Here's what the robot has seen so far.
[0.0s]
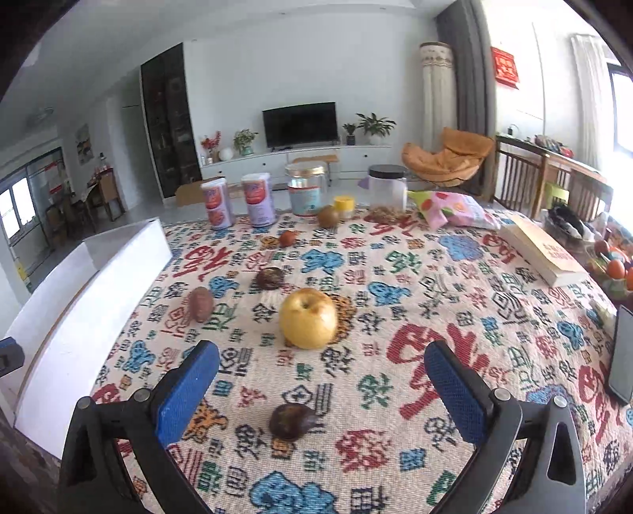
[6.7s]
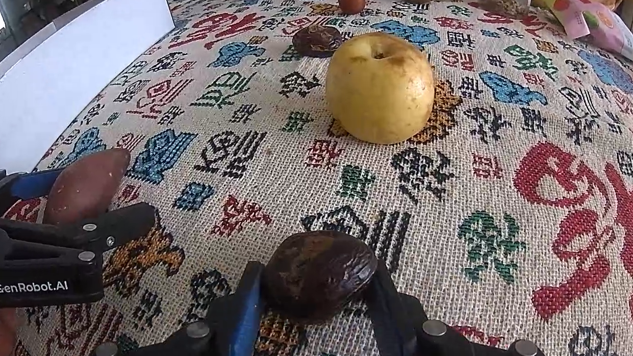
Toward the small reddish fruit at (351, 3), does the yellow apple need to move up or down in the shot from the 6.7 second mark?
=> up
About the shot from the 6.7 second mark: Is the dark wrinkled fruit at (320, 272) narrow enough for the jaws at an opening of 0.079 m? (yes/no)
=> yes
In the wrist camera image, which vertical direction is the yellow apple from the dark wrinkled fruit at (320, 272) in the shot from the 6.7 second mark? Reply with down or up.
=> up
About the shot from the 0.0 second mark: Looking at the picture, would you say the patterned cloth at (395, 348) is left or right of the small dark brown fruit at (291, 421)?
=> right
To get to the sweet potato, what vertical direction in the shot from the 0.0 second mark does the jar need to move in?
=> down
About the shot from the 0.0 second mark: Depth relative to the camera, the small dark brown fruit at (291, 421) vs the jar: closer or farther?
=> closer
